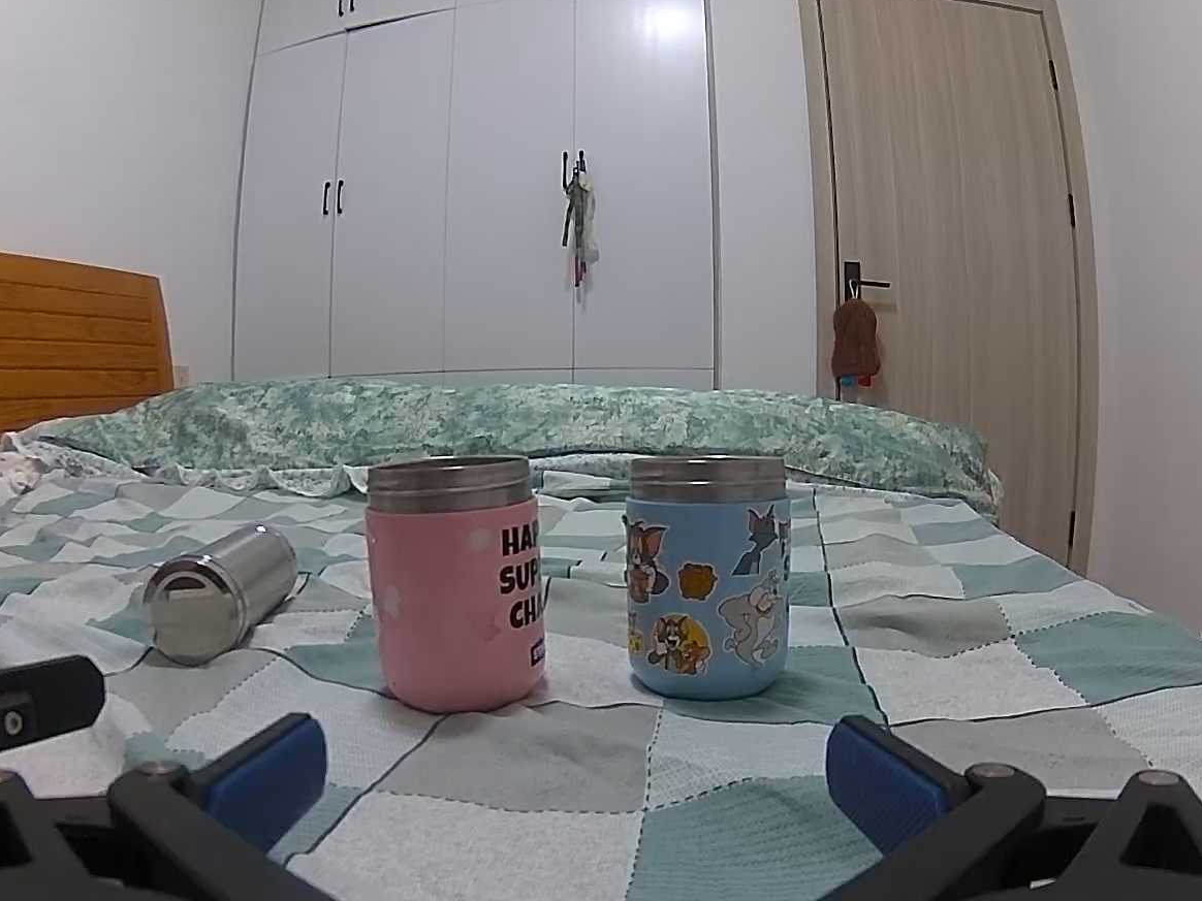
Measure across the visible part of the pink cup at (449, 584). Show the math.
Physical size: about 7.8 cm
Opposite edges: (371, 590), (542, 578)
Size in pixels = sqrt((542 - 371)^2 + (590 - 578)^2) = 171 px
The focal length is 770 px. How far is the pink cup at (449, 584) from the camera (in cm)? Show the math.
Distance from the camera = focal length * physical size / size in pixels = 770 * 7.8 / 171 = 35.1 cm
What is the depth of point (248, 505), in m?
0.997
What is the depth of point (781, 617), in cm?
35.7
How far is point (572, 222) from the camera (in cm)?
220.4
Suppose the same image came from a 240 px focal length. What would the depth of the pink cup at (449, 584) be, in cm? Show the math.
Distance from the camera = focal length * physical size / size in pixels = 240 * 7.8 / 171 = 10.9 cm
